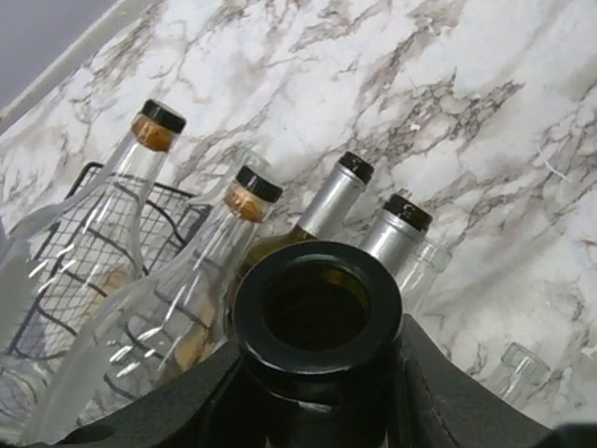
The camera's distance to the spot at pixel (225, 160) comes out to 22.2 inches.
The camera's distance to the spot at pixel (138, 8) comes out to 26.1 inches.
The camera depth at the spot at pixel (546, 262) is 16.0 inches.
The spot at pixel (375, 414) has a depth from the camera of 4.4 inches.
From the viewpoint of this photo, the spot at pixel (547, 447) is 1.5 inches away.
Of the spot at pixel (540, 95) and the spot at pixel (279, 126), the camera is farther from the spot at pixel (279, 126).
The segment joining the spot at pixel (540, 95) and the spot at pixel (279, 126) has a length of 9.2 inches.
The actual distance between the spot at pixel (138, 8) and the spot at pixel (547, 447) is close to 27.6 inches.
